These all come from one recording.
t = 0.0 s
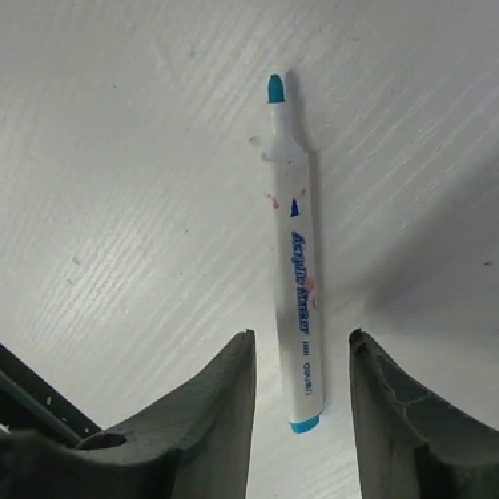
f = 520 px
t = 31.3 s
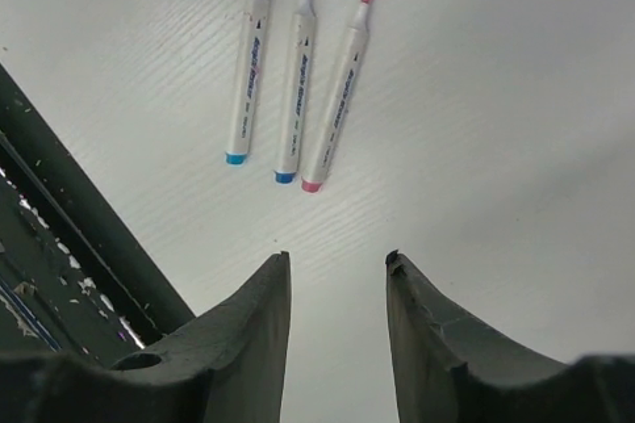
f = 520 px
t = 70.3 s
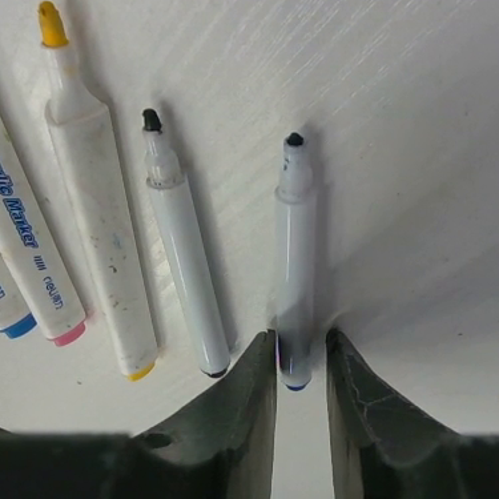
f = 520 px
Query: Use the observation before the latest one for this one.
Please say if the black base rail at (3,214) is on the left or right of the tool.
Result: left
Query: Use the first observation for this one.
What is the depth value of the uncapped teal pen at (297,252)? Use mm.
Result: 142
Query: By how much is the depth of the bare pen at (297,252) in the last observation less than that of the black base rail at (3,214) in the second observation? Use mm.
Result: 216
